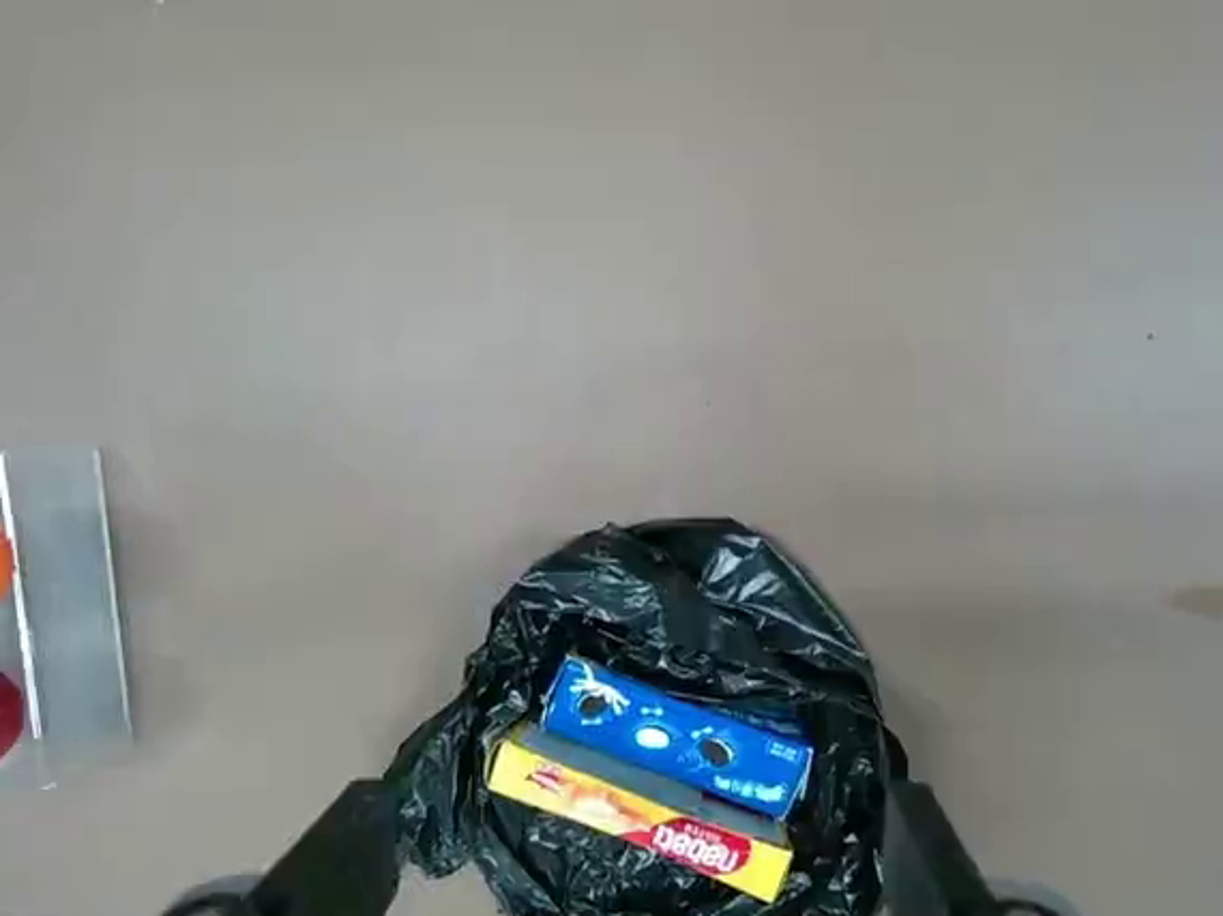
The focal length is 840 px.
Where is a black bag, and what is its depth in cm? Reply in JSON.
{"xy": [694, 606], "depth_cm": 49.9}
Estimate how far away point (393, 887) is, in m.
0.143
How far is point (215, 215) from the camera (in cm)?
58.0
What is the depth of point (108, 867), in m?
0.655
